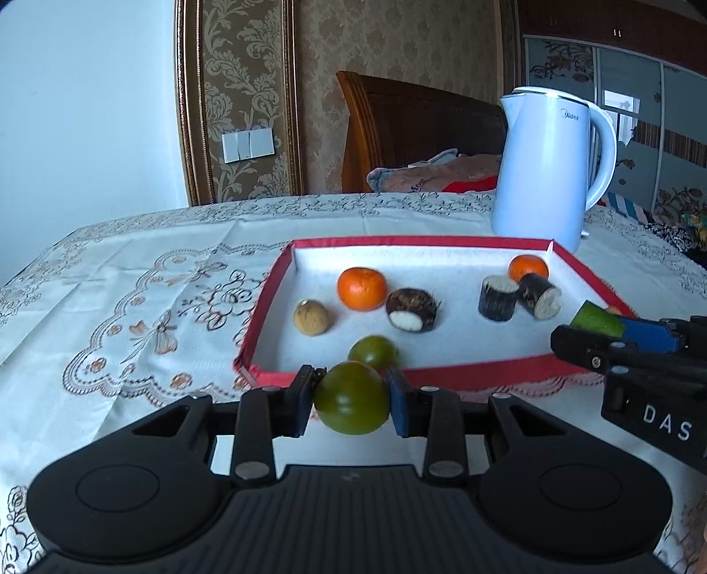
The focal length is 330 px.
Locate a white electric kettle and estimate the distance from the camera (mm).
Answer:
(553, 168), 362 mm

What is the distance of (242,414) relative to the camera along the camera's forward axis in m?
0.08

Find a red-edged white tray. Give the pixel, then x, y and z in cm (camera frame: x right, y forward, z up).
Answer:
[464, 373], at (7.0, 18.8, -4.8)

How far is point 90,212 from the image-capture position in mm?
711

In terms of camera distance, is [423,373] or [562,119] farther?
[562,119]

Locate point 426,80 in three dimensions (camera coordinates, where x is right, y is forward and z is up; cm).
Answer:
(41.5, 146.8, 114.4)

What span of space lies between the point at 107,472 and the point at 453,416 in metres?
0.09

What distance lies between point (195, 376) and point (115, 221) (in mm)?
612

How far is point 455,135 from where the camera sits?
1.61m

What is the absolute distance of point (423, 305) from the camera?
0.26m

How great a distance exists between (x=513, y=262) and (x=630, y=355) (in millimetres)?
228

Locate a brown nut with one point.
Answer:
(312, 318)

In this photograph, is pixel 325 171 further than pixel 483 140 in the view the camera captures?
No

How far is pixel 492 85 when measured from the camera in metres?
2.06

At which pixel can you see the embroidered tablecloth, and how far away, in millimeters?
[133,318], 287 millimeters

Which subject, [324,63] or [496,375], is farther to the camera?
[324,63]

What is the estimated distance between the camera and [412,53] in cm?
132.1

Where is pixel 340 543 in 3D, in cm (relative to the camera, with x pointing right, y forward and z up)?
(-0.1, 4.2, -3.9)

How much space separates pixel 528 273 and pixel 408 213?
28.6 cm

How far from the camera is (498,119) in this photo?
6.865 ft

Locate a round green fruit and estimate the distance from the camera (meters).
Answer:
(352,397), 0.124 meters

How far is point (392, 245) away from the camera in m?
0.35
